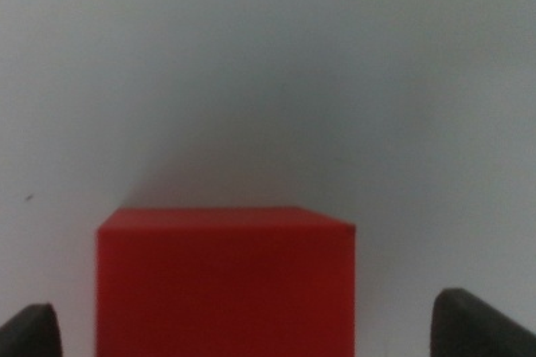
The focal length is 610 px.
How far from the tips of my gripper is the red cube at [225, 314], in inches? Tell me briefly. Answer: The fingertips are 0.3 inches from the red cube at [225, 314].
